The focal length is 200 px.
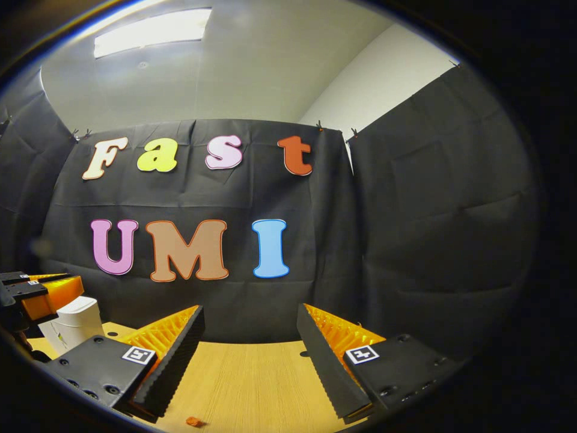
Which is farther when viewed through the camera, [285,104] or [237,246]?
[285,104]

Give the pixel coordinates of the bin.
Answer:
(74, 325)

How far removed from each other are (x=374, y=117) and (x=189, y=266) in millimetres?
1500

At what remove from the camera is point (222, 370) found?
0.45 metres

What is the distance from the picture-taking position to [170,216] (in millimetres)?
799

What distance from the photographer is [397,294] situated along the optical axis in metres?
0.73

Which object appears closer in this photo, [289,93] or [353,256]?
[353,256]

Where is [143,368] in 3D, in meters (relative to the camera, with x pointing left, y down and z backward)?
(0.053, 0.069, -0.038)

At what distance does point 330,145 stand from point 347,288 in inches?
36.00

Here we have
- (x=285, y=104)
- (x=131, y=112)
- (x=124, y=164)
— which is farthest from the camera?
(x=285, y=104)

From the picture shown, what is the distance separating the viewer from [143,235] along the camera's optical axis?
2.427 feet

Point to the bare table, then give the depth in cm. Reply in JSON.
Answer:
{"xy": [252, 372], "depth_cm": 45.6}

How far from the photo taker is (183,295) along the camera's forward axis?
712 mm

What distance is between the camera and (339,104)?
59.71 inches

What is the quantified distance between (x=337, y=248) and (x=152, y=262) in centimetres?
88.1

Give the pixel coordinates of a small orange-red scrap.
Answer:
(193, 422)

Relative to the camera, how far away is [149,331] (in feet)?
0.24

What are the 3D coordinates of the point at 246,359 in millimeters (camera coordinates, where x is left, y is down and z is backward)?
(125, 608, -551)

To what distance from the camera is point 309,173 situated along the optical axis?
3.448 feet

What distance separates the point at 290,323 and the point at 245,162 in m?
0.92
